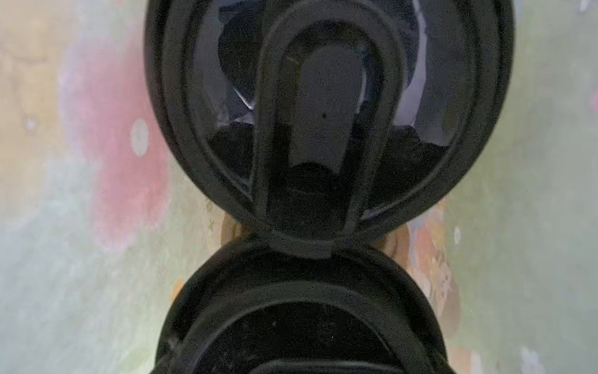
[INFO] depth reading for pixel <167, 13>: 6.4 centimeters
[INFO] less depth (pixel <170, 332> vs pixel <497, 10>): pixel <497, 10>
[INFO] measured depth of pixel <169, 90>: 6.8 centimeters
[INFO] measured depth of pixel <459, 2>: 6.4 centimeters
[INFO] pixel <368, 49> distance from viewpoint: 6.4 centimeters
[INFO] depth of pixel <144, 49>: 6.6 centimeters
